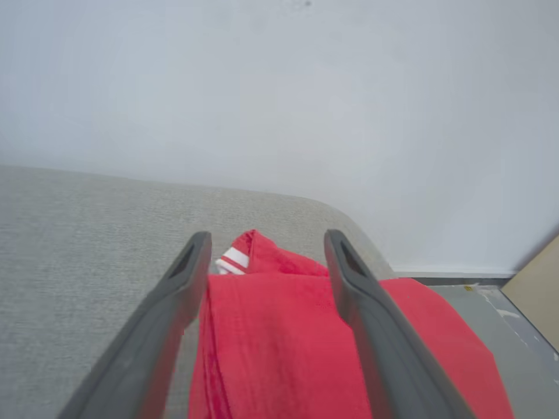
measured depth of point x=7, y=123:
354 mm
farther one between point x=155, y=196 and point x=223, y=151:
point x=223, y=151
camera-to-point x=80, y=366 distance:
137 mm
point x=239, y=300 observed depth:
172 mm
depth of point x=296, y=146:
469 mm
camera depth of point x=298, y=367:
147 mm
